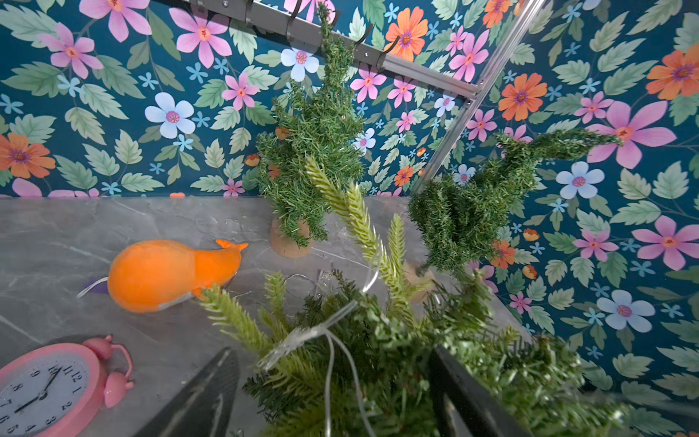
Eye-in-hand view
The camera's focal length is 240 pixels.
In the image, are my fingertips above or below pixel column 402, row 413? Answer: Above.
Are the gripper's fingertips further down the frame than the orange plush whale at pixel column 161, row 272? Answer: Yes.
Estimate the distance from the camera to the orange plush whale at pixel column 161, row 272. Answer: 36.8 cm.
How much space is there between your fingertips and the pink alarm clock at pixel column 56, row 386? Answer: Approximately 41.0 cm.
